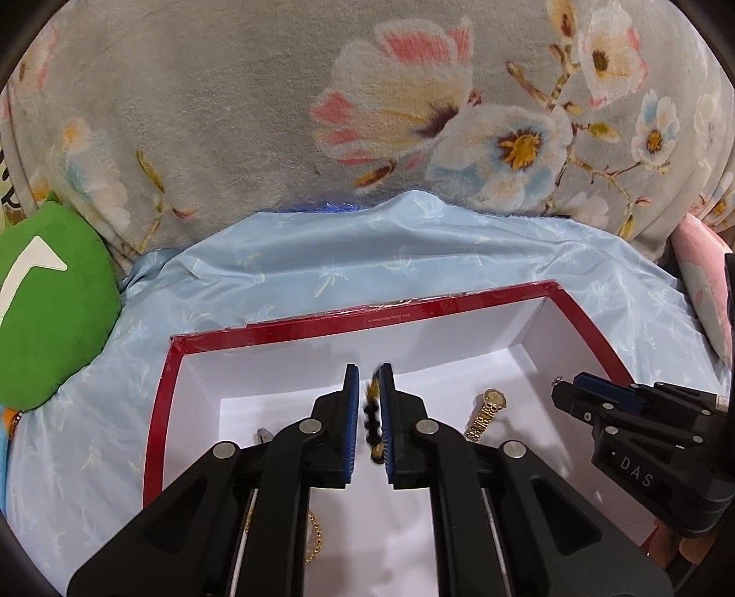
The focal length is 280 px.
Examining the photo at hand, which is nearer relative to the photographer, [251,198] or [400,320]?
[400,320]

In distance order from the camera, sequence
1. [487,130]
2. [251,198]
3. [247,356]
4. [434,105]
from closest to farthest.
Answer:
[247,356], [434,105], [487,130], [251,198]

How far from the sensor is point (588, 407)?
11.4cm

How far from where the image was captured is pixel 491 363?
0.852ft

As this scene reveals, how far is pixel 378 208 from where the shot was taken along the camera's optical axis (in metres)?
0.304

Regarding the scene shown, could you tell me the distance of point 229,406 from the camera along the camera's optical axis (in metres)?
0.221

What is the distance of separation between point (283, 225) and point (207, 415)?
0.224 meters

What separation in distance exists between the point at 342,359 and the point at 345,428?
0.141 m

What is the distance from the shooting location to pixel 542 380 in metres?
0.238

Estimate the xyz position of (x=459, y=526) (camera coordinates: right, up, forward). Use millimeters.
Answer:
(18, -44, 39)

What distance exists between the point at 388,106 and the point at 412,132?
4.4cm

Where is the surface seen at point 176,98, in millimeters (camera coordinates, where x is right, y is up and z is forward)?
(-204, 213, 191)

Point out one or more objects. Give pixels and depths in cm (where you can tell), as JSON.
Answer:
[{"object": "gold chain", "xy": [313, 538]}, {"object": "floral blanket", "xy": [275, 115], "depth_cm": 24.3}, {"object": "black beaded bracelet", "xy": [371, 421]}, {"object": "green cushion", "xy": [50, 303]}, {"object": "red-rimmed box", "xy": [322, 319], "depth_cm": 18.8}]

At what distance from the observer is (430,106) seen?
0.252m

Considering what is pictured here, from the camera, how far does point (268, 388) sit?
0.225m

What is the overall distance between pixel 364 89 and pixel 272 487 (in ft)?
1.028

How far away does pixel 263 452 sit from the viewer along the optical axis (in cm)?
6.6

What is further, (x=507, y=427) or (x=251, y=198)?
(x=251, y=198)
